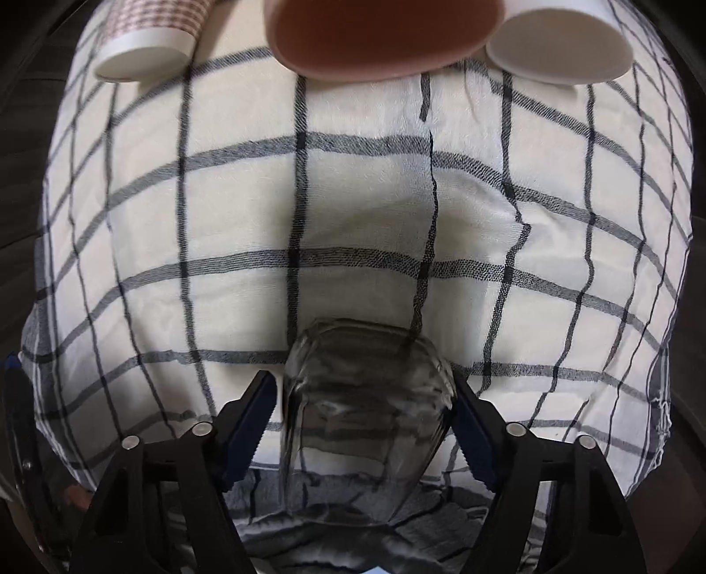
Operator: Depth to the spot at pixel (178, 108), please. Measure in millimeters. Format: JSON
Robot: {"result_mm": 85}
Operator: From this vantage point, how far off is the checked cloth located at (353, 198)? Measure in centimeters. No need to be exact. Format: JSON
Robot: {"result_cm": 11}
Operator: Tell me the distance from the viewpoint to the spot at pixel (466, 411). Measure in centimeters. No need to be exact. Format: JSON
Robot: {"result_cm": 9}
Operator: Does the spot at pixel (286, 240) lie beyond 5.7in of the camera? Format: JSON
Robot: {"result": false}
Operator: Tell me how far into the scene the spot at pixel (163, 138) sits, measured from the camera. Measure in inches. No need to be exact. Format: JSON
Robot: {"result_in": 4}
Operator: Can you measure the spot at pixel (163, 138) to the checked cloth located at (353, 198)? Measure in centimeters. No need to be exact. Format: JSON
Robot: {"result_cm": 10}
